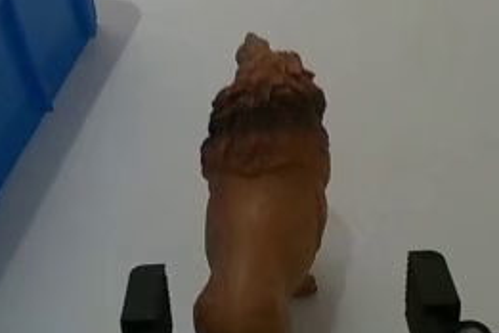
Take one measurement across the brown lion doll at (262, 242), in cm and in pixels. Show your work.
True size ~ 2.9 cm
Opposite edges: (204, 240), (319, 245)
Size in pixels = sqrt((319 - 204)**2 + (245 - 240)**2) = 115 px
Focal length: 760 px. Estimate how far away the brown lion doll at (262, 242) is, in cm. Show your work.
Distance = focal length * true size / size in pixels = 760 * 2.9 / 115 = 19.2 cm
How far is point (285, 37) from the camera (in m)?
0.317
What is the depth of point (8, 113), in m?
0.257
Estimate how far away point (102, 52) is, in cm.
31.5
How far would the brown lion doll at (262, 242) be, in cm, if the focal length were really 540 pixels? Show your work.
Distance = focal length * true size / size in pixels = 540 * 2.9 / 115 = 13.6 cm
